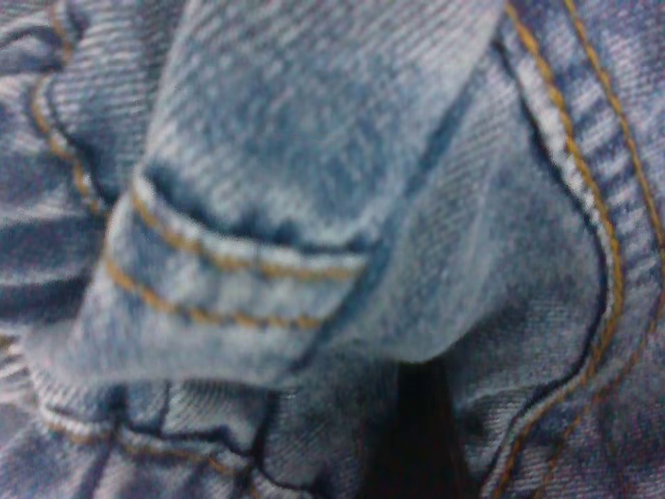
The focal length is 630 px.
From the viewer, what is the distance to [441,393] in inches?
4.16

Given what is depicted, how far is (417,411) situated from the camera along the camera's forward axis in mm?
101

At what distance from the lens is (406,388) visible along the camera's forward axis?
0.347 feet
